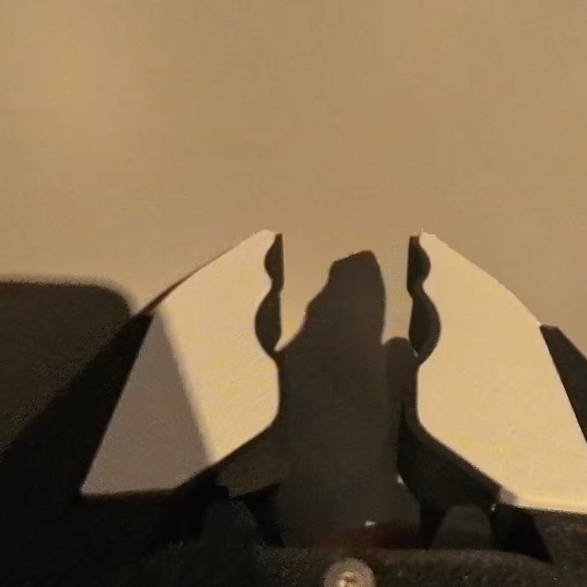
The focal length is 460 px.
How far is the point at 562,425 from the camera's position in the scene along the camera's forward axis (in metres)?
0.067

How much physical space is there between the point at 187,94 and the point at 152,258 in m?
0.062

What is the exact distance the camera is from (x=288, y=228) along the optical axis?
0.538 ft

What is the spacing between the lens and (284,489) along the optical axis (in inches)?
5.75

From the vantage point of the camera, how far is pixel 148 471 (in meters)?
0.068

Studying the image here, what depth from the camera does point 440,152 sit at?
0.188 m

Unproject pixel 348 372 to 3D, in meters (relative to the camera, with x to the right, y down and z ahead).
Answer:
(0.020, 0.026, 0.159)

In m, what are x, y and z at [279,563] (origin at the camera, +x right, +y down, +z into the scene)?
(-0.001, 0.029, 0.053)

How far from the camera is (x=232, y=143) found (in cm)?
16.5

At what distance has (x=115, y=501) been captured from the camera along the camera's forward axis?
65mm

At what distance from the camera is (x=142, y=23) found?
0.166 meters

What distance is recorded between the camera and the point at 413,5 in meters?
0.202

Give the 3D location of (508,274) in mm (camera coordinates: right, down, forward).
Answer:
(92, -9, 184)
